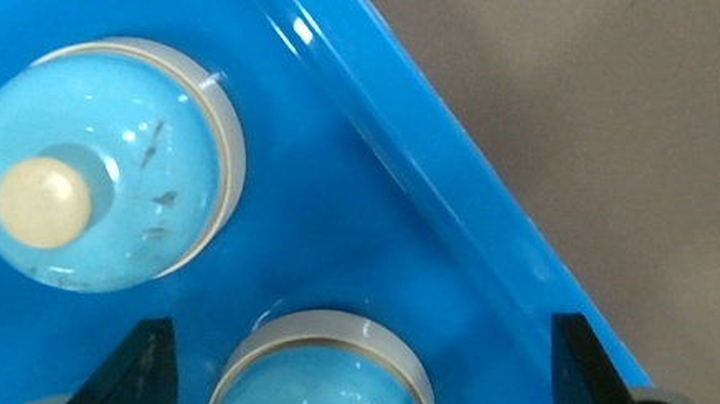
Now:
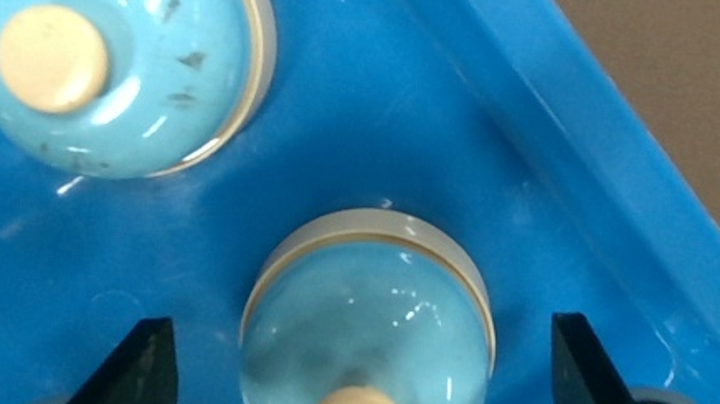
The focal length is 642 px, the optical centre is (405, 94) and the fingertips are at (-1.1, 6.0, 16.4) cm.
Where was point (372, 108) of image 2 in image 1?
[329, 220]
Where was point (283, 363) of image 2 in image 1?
out of view
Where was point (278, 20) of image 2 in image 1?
[247, 142]
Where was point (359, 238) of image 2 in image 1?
[314, 342]
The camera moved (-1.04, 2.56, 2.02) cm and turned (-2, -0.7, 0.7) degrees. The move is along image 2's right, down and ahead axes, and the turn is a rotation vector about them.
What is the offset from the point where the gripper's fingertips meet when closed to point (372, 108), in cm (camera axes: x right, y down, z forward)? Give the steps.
Same point in image 1: (329, 220)
Lens distortion: small
With the camera's turn undone = (329, 220) rotated by (2, 0.7, -0.7) degrees = (339, 198)
Disparity in y = 198 − 108 = 90 px
Pixels from centre = 198 − 94 = 104 px
Depth = (focal length × move down − pixels from centre × move ahead) / disparity = (642 × 2.56 − 104 × 2.02) / 90 = (1643.52 − 210.08) / 90 = 1433.44 / 90 = 15.9 cm
Right of the camera = (x − centre x) × depth / focal length = (372 − 405) × 15.9 / 642 = -0.8 cm
Down from the camera = (y − centre y) × depth / focal length = (108 − 94) × 15.9 / 642 = 0.3 cm
From the fingertips = (right, down, depth) − fingertips = (-0.8, 0.3, 15.9) − (-1.1, 6.0, 16.4) = (0.3, -5.7, -0.5) cm
Between the fingers? no
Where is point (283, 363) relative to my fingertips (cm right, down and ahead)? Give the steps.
Same point in image 1: out of view, so can't triangulate
Depth by eye ≈ 13.8 cm
Right of the camera = (x − centre x) × depth / focal length = (283 − 405) × 13.8 / 642 = -2.6 cm
Down from the camera = (y − centre y) × depth / focal length = (363 − 94) × 13.8 / 642 = 5.8 cm
From the fingertips = (right, down, depth) − fingertips = (-2.6, 5.8, 13.8) − (-1.1, 6.0, 16.4) = (-1.5, -0.2, -2.6) cm
Between the fingers? maybe
